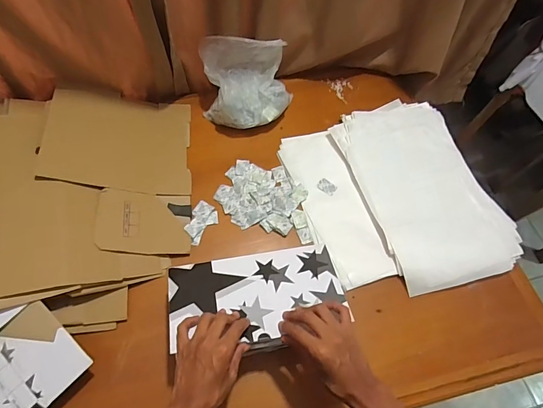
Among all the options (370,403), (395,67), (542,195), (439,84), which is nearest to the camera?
(370,403)

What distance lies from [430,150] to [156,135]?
25.24 inches

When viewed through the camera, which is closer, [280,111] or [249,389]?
[249,389]

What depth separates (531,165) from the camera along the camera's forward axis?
5.510 feet

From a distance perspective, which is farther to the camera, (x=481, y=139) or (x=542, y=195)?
(x=481, y=139)

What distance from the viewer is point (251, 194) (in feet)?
2.564

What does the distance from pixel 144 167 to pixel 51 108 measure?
0.237 m

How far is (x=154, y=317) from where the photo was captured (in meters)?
0.677

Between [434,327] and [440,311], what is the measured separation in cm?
3.4

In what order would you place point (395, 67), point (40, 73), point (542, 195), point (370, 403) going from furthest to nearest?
point (542, 195) → point (395, 67) → point (40, 73) → point (370, 403)

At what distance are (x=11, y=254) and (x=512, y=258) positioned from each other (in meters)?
0.945

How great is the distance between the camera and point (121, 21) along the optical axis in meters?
0.672

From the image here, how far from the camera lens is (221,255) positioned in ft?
2.431

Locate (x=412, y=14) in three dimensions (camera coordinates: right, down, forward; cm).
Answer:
(31.0, -42.1, 81.6)

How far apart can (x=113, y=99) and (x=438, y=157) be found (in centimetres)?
77.6

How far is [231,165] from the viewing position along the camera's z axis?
0.835 m

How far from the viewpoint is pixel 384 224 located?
2.501 feet

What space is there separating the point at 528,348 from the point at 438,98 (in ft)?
2.336

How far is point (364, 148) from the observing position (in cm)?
83.8

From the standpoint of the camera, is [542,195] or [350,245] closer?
[350,245]

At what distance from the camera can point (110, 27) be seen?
67.6cm

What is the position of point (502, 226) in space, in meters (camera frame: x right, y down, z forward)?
(0.472, 0.044, 0.793)

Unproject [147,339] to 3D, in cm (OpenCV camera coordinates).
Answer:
(-23.6, 25.5, 65.9)
